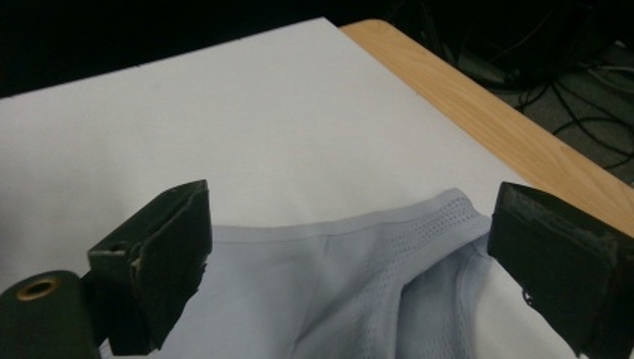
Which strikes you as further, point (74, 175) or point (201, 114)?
point (201, 114)

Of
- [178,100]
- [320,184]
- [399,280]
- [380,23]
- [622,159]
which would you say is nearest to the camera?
[399,280]

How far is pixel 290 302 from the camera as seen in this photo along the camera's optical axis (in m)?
0.169

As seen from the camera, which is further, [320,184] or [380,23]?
[380,23]

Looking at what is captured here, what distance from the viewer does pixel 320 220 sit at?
0.244 meters

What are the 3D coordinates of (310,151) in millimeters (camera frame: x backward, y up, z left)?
(-289, 24, 5)

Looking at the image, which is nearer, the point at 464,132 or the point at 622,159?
the point at 464,132

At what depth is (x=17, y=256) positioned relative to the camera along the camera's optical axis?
0.224 meters

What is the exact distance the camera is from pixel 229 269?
181 mm

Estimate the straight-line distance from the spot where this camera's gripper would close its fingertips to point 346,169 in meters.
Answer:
0.165

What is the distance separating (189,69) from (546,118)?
4.669 feet

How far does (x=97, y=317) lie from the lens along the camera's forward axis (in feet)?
0.205

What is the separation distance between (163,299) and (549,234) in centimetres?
8.4

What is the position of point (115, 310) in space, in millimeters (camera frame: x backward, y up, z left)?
(-61, -25, 38)

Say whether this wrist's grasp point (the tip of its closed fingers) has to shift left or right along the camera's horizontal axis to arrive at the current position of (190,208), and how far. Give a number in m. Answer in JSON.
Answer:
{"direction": "left", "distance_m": 0.039}

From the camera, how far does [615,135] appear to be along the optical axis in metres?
1.238

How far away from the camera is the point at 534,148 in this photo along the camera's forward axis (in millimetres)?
320

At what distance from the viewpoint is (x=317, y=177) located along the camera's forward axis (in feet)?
0.888

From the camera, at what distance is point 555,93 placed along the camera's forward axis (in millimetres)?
1400

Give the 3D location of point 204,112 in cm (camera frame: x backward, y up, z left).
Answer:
(-32.2, 6.6, 11.1)

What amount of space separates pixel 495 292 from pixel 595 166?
0.197 metres

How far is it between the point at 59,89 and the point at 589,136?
1594 millimetres

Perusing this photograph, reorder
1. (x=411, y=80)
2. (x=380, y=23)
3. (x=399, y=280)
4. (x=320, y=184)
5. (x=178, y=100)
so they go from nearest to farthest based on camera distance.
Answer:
(x=399, y=280) → (x=320, y=184) → (x=178, y=100) → (x=411, y=80) → (x=380, y=23)

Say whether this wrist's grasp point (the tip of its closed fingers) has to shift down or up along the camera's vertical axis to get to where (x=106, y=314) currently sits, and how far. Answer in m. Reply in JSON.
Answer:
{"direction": "down", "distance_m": 0.020}

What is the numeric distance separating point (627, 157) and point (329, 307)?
1.500m

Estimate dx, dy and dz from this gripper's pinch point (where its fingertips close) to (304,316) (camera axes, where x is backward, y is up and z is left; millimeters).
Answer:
(-52, -63, 15)

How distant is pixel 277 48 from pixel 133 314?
385 mm
